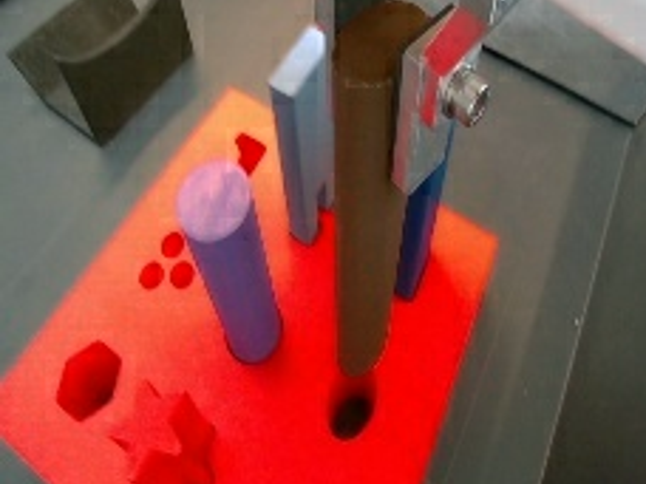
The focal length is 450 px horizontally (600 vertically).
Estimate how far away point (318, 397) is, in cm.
25.4
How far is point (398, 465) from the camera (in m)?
0.24
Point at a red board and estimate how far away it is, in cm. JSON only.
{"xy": [281, 471], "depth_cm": 23.6}
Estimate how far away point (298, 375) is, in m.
0.26
